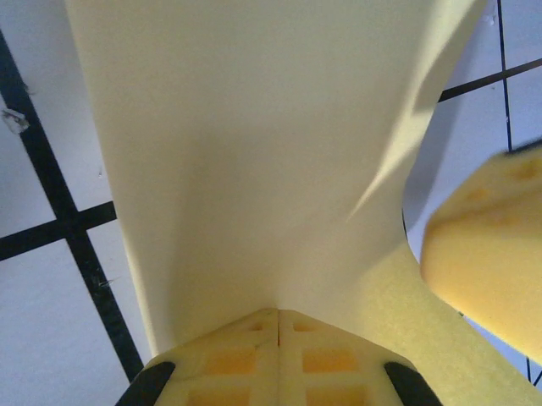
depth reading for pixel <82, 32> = 64 mm.
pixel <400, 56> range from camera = 115 mm.
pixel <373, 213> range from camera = 114 mm.
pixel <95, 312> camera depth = 69 mm.
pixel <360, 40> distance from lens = 104 mm.
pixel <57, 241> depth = 65 mm.
